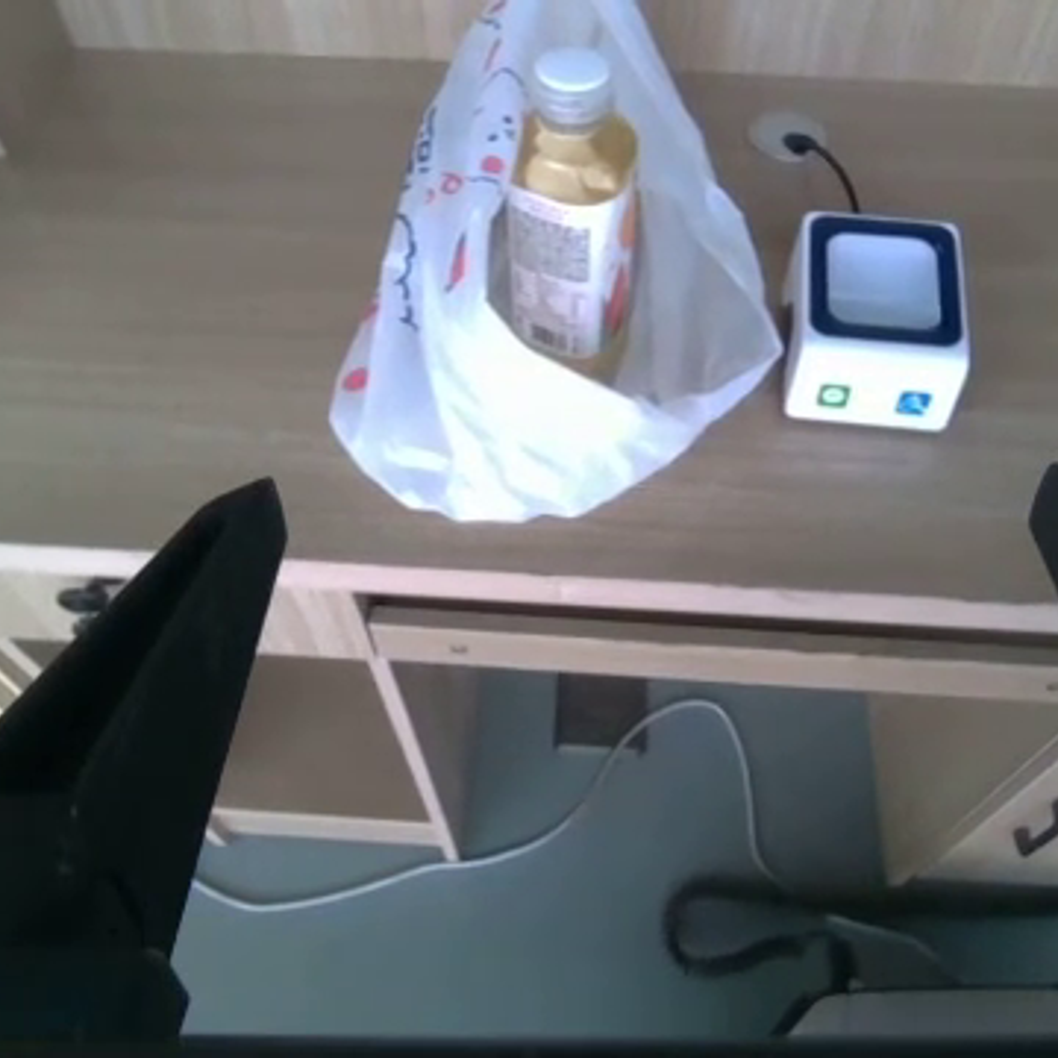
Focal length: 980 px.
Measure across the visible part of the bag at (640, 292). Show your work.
Real size: about 21.9 cm
Edge pixels: (397, 214), (777, 336)
Size in the image = sqrt((777 - 397)^2 + (336 - 214)^2) = 399 px
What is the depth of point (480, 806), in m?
1.17
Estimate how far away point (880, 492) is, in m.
0.55
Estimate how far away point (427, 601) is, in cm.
61.0
